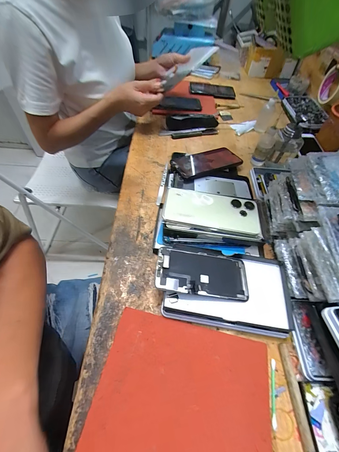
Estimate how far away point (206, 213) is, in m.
0.37
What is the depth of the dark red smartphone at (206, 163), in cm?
49.3
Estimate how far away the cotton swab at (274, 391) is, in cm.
26.0
